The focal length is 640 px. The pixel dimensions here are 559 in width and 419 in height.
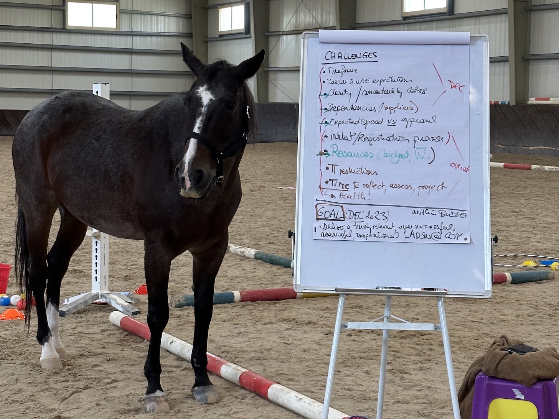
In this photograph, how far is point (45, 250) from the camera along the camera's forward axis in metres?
3.71

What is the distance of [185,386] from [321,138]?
5.04ft

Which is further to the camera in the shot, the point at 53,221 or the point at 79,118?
the point at 53,221

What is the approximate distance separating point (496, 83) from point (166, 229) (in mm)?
13556

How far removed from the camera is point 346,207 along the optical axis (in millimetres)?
2537

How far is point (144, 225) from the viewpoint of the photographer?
122 inches

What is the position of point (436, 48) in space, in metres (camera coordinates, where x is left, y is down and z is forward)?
(-0.63, -0.65, 2.57)

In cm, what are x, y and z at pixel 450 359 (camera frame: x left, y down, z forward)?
(-63, 55, 237)

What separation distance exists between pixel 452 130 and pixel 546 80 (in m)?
12.8

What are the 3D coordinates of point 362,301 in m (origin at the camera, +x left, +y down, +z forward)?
(-0.63, 0.69, 4.85)

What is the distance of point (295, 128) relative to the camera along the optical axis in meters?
19.0

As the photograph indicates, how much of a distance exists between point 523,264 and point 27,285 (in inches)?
165

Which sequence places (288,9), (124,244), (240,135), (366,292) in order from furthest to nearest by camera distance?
1. (288,9)
2. (124,244)
3. (240,135)
4. (366,292)

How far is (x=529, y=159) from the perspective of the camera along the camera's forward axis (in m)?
14.0

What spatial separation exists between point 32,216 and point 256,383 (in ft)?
5.40

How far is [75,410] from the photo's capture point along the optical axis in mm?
2932

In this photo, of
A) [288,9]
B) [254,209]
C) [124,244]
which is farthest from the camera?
[288,9]

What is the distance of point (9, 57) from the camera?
20.1 meters

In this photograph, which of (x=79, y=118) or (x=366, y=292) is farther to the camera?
(x=79, y=118)

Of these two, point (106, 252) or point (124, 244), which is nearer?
point (106, 252)

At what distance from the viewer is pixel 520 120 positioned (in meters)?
14.2

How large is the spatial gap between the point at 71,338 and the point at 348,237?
224 centimetres

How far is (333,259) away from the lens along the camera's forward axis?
8.29 feet
